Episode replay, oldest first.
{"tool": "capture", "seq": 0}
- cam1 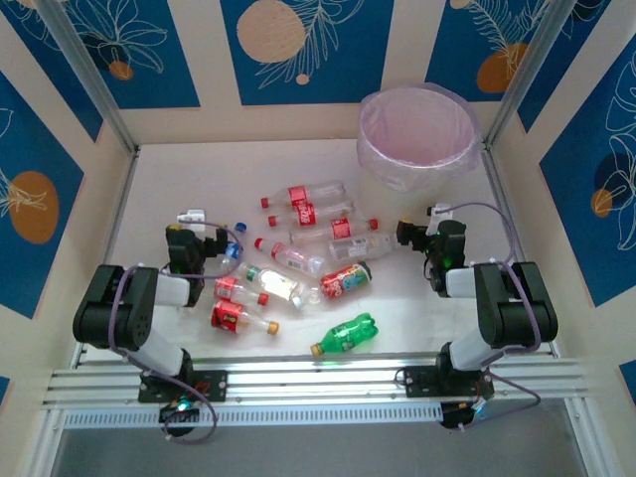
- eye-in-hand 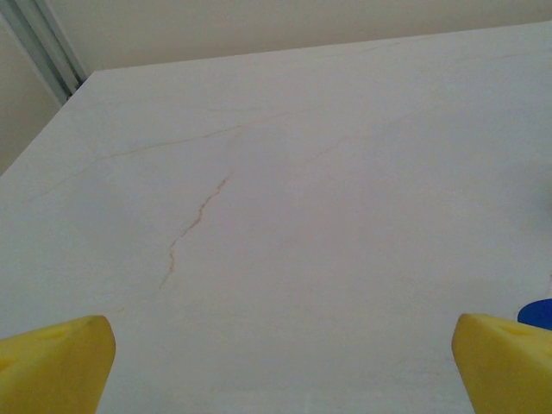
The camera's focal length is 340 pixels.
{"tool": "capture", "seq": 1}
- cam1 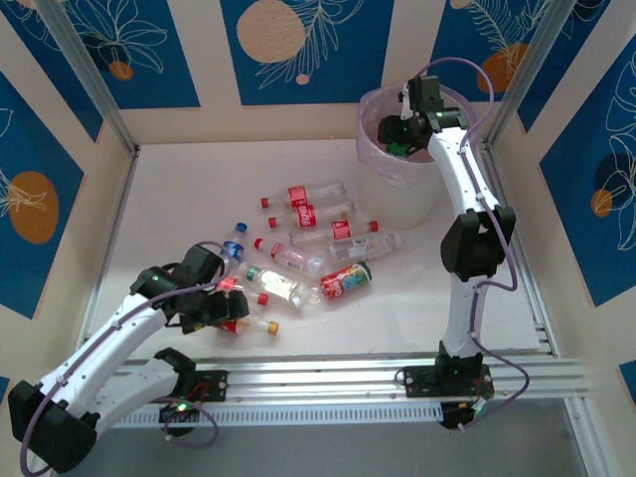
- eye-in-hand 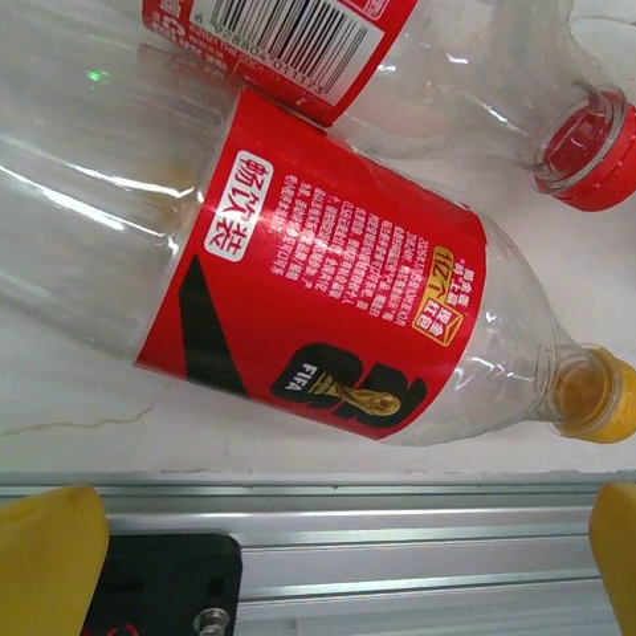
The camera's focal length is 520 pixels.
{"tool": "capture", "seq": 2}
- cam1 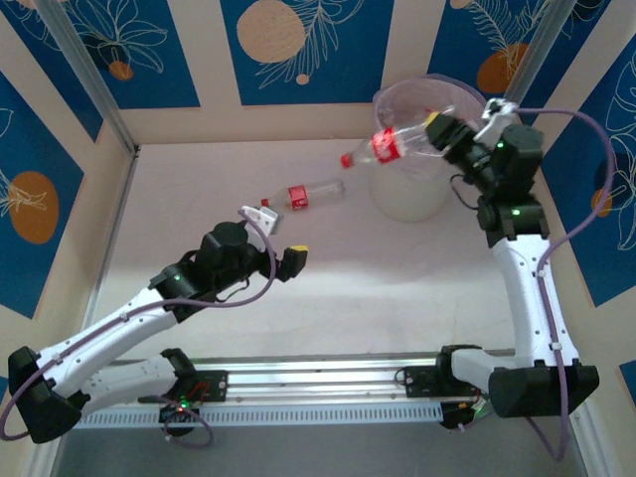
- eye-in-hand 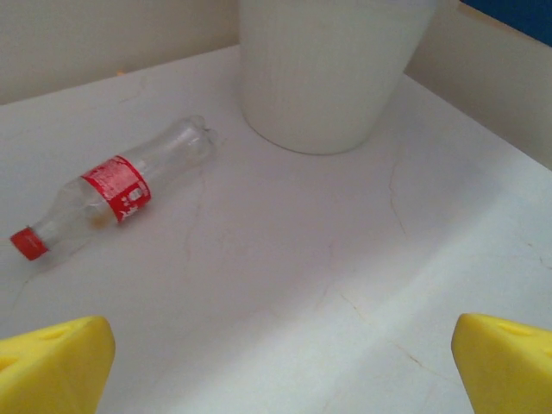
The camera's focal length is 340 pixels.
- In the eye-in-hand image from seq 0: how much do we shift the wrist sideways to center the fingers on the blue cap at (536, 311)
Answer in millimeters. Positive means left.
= -110
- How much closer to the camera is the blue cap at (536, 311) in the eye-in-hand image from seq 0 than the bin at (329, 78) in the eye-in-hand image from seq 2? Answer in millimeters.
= 239
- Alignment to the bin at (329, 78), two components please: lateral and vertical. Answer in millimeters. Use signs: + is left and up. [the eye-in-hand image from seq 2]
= [-55, +37]
